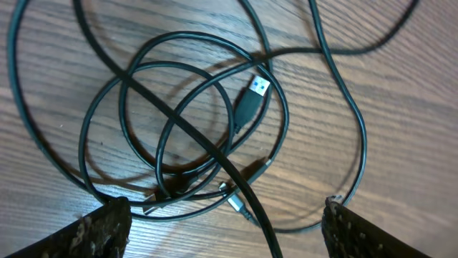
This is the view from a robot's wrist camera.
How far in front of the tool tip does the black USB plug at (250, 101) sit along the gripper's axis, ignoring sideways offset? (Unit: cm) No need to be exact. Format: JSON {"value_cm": 10}
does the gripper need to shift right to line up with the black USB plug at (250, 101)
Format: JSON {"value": true}
